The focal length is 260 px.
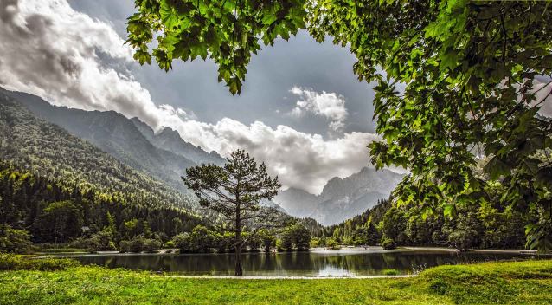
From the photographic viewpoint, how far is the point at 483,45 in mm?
2172

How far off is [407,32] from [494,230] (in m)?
84.5

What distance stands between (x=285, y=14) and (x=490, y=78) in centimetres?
182

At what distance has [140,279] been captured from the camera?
1583cm

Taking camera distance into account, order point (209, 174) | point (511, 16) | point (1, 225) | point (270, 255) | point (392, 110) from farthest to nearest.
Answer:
point (270, 255), point (1, 225), point (209, 174), point (392, 110), point (511, 16)

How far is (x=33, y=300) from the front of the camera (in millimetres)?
9392

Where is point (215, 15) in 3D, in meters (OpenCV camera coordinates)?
(-0.51, -1.14, 2.15)

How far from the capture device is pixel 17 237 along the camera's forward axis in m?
39.0

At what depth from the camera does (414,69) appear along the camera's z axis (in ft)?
12.5

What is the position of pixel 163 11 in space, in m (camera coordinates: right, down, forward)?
(-0.88, -1.09, 2.01)

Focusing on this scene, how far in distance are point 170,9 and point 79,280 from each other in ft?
57.1

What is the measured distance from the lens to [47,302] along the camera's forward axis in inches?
362

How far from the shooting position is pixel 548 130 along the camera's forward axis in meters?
2.08

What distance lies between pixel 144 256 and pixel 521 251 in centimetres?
9311

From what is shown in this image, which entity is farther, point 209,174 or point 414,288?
point 209,174

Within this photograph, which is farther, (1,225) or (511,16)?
(1,225)

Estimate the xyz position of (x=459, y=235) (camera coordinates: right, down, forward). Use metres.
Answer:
(47.26, 21.32, 66.56)

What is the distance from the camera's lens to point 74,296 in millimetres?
10197

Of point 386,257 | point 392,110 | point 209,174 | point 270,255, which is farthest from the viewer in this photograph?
point 270,255

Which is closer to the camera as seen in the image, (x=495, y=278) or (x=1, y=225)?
(x=495, y=278)

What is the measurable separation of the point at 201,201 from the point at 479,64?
2425 cm

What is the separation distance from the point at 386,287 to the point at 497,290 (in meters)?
5.24

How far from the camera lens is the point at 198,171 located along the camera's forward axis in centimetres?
2433
